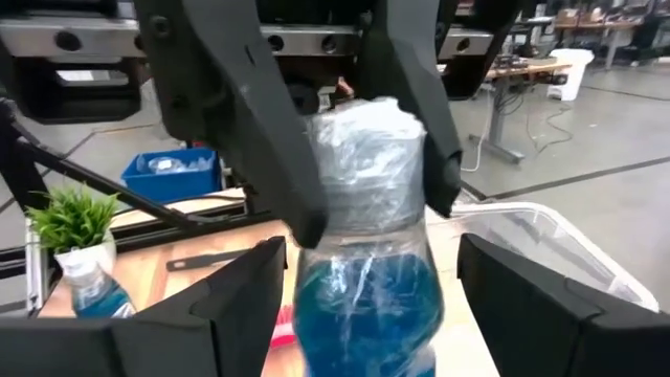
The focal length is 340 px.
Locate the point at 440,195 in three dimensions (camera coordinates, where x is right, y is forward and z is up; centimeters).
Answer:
(2.6, 8.5, -0.1)

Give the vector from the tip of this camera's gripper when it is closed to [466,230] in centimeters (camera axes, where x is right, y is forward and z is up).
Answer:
(15.8, 32.9, -3.5)

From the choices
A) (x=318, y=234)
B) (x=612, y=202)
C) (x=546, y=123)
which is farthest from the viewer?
(x=546, y=123)

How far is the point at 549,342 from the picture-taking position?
66mm

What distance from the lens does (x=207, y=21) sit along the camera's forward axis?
8.5 centimetres

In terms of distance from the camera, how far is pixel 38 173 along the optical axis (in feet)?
1.75

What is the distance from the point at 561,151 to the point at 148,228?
330.2 centimetres

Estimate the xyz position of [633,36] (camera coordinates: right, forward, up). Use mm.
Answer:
(4516, 5075, 2338)

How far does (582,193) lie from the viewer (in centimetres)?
232.5

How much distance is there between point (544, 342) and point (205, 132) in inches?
4.19

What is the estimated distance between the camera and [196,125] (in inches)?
4.25

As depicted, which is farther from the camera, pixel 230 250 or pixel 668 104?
pixel 668 104

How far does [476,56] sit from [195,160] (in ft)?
7.92

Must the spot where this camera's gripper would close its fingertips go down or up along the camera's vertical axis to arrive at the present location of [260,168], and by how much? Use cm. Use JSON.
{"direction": "up", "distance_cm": 2.4}

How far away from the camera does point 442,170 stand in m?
0.08

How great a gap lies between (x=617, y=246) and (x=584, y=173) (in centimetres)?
94.7

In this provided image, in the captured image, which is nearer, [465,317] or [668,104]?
[465,317]

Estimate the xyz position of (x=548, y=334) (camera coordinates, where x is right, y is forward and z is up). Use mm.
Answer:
(42, 66, -29)

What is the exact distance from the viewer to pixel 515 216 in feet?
1.38

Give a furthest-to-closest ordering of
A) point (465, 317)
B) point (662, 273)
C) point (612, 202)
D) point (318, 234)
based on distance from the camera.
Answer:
point (612, 202), point (662, 273), point (465, 317), point (318, 234)

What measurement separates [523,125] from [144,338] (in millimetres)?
4128

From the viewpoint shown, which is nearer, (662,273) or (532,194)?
(662,273)

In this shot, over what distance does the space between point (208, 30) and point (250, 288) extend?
64 millimetres

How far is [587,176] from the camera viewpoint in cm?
252.5

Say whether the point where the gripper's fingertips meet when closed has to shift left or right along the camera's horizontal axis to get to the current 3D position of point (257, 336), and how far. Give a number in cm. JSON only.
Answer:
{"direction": "left", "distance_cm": 2.9}

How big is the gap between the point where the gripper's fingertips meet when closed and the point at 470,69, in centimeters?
11.1

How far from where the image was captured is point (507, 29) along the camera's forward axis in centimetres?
14.9
